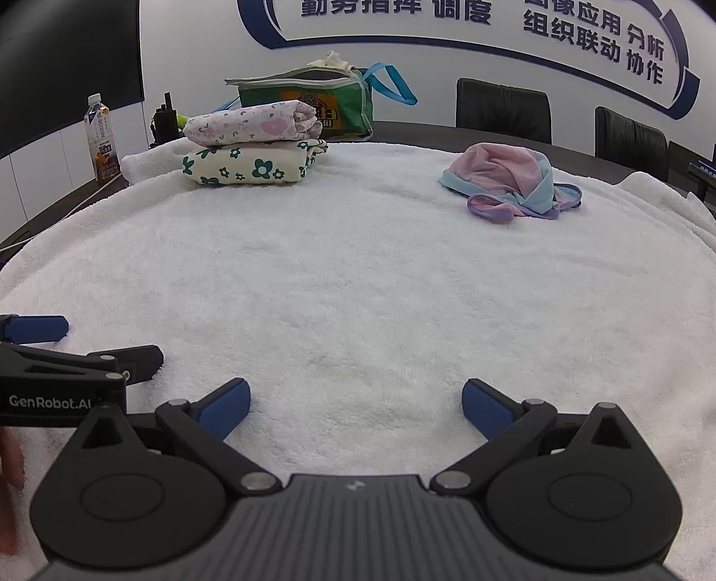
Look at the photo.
Determine whether the spot at pixel (441, 78) is positioned at a distance of less than 1.6 m from the camera. Reply YES or NO.
NO

How far is the spot at pixel (306, 374) from where the picture was taken (metres)?
0.16

What's the distance from my viewpoint to the spot at pixel (400, 80) (metres)?
0.61

What's the distance between the spot at pixel (200, 52) and the spot at pixel (400, 80) (metres)?
2.37

Determine the additional camera distance of the spot at pixel (470, 56) over the spot at pixel (447, 506). I need it in metres.
1.74

Estimate depth: the spot at pixel (535, 70). I need it in metres.
1.74

